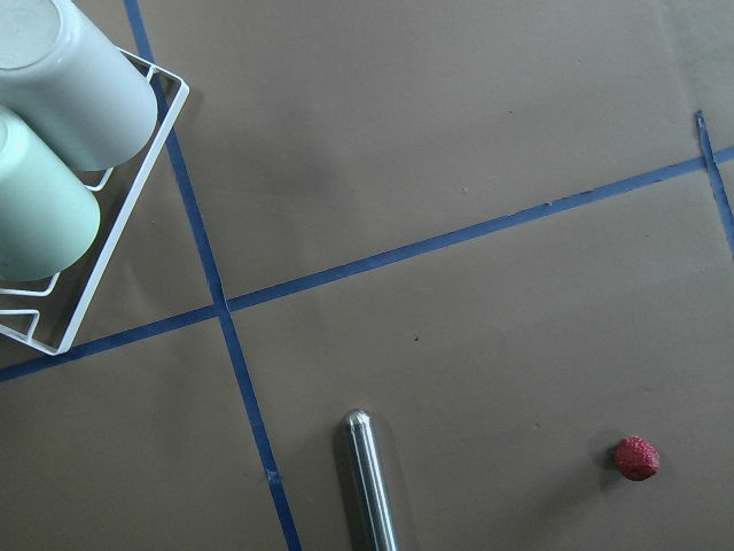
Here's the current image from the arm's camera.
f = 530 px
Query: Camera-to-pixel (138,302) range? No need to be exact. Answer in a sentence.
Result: I'd say 41 cm.
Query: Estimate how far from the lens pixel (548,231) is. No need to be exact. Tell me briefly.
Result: About 42 cm.
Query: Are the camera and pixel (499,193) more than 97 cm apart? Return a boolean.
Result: False
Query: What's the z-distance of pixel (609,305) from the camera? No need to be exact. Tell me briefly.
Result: 42 cm or so.
